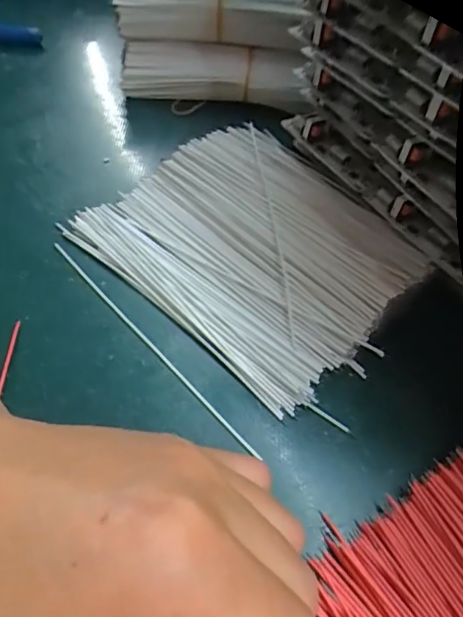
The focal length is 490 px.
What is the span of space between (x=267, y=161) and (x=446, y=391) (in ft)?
0.479

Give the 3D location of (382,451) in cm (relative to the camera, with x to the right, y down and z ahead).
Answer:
(5.7, 5.4, 18.7)

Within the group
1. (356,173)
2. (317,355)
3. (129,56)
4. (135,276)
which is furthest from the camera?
(129,56)

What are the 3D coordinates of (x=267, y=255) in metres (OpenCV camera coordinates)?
(0.017, -0.025, 0.231)

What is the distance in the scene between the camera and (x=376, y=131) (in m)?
0.241

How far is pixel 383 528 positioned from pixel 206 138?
0.685 feet

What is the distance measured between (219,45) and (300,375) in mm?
209

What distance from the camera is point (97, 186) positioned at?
264 mm

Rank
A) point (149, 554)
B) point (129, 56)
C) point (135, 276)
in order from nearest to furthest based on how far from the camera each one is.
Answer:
point (149, 554)
point (135, 276)
point (129, 56)

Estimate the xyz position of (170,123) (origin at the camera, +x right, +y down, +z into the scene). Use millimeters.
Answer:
(-37, -113, 301)

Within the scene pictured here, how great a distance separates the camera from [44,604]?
9.4 cm

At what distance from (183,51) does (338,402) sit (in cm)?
23.0

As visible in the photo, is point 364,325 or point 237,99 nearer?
point 364,325

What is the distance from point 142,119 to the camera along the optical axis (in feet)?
1.014

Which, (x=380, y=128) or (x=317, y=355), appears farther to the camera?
(x=380, y=128)

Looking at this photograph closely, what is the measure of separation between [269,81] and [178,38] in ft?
0.200

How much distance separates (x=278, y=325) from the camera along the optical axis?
21.8 cm

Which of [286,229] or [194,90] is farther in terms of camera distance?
[194,90]

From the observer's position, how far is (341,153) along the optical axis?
263 mm

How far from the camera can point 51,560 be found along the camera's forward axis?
0.096 m

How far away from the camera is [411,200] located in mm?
237

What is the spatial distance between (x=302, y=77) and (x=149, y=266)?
134 millimetres

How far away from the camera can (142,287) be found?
0.228m
